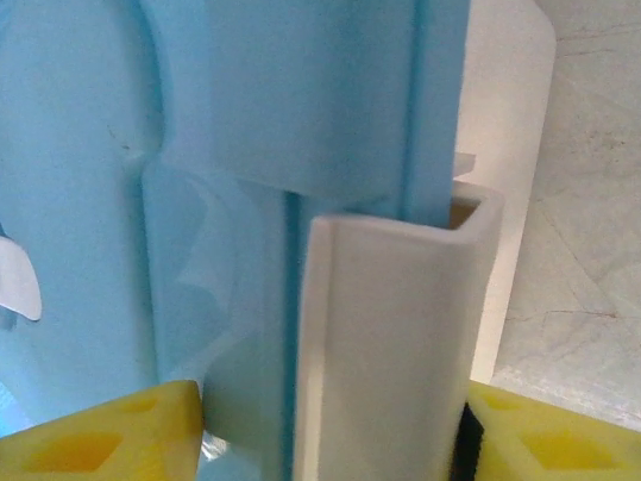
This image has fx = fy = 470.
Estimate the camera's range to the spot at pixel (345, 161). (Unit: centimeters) 6.1 cm
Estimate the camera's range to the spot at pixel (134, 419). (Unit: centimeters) 7.3 cm
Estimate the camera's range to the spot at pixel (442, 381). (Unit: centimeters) 6.7 cm
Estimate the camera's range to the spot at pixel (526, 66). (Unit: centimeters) 18.2 cm
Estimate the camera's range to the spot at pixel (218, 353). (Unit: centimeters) 8.3 cm
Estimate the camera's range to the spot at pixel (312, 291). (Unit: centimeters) 6.7 cm
